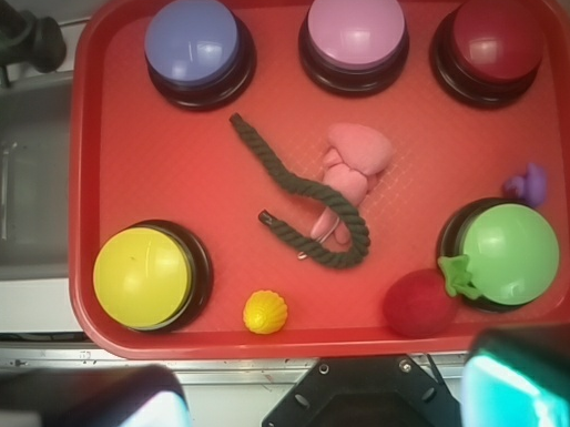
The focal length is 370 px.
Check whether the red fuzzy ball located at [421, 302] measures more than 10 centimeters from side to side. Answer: no
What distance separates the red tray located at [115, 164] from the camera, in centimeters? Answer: roughly 28.9 centimeters
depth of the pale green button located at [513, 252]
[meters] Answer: roughly 0.256 meters
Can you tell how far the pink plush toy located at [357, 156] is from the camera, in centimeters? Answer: roughly 26.0 centimeters
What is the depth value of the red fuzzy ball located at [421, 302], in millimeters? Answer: roughly 263 millimeters
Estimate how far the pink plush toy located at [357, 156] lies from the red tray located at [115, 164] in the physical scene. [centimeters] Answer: roughly 19.6 centimeters
